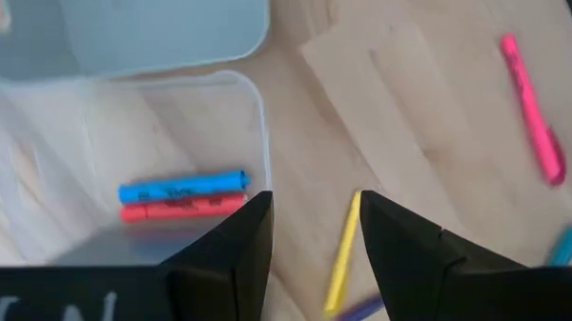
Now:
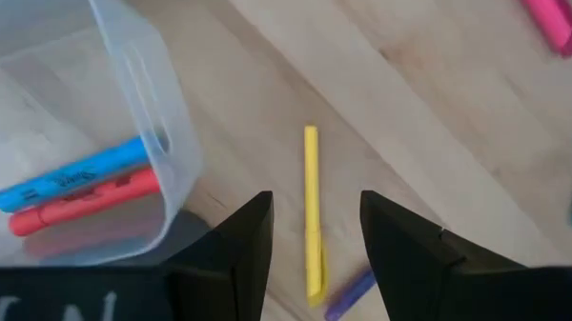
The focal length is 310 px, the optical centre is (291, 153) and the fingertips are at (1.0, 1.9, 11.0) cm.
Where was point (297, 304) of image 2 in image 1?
[316, 314]
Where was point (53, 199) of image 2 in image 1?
[159, 202]
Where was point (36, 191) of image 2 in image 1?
[148, 194]
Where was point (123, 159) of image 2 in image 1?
[220, 186]
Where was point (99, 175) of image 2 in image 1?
[197, 193]
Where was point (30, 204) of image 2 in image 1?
[140, 201]
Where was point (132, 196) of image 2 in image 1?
[219, 214]
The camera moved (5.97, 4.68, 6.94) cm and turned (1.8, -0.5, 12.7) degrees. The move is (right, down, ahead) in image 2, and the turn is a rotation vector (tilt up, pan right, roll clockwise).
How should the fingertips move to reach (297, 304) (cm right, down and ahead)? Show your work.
Match in image 1: (316, 314)
Lens distortion: small
Without the rotation = (316, 314) rotated by (-1.8, 0.5, -12.7) degrees = (356, 317)
Disparity in x = 356 − 297 = 59 px
Pixels from centre = 356 − 291 = 65 px
Depth = (focal length × move right − pixels from centre × move ahead) ÷ disparity = (310 × 5.97 − 65 × 6.94) ÷ 59 = (1850.7 − 451.1) ÷ 59 = 1399.6 ÷ 59 = 23.7 cm
Right of the camera = (x − centre x) × depth ÷ focal length = (297 − 291) × 23.7 ÷ 310 = 0.5 cm
Down from the camera = (y − centre y) × depth ÷ focal length = (304 − 153) × 23.7 ÷ 310 = 11.5 cm
Offset = (right, down, depth) − fingertips = (0.5, 11.5, 23.7) − (1.0, 1.9, 11.0) = (-0.5, 9.6, 12.7) cm
Is that point where the fingertips would close? no
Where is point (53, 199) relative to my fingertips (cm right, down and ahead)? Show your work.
Match in image 1: (159, 202)
Lens distortion: small
Without the rotation = (159, 202) rotated by (-1.8, 0.5, -12.7) degrees = (176, 239)
Disparity in x = 176 − 53 = 123 px
Pixels from centre = 176 − 291 = -115 px
Depth = (focal length × move right − pixels from centre × move ahead) ÷ disparity = (310 × 5.97 − (-115) × 6.94) ÷ 123 = (1850.7 − (-798.1)) ÷ 123 = 2648.8 ÷ 123 = 21.5 cm
Right of the camera ≈ -16.7 cm
Down from the camera ≈ 3.2 cm
Offset = (right, down, depth) − fingertips = (-16.7, 3.2, 21.5) − (1.0, 1.9, 11.0) = (-17.7, 1.3, 10.5) cm
Is that point where the fingertips would close? no
